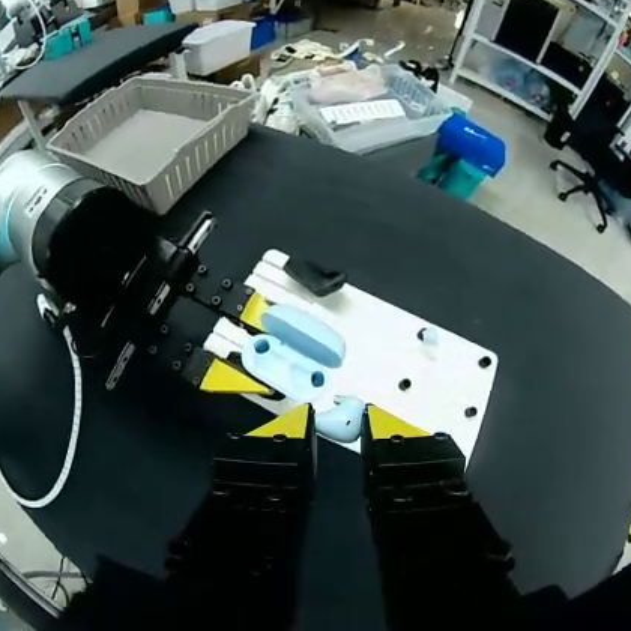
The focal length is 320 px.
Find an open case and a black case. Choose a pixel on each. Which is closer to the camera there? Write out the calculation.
Open case: pixel (301, 335), depth ≈ 15.3 cm
Black case: pixel (316, 278), depth ≈ 32.7 cm
Comparison: 15.3 < 32.7
Closer to the camera: open case
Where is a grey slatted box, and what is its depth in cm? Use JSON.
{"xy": [150, 135], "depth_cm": 46.9}
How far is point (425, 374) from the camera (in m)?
0.315
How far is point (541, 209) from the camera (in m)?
1.687
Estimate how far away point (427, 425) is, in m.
0.289
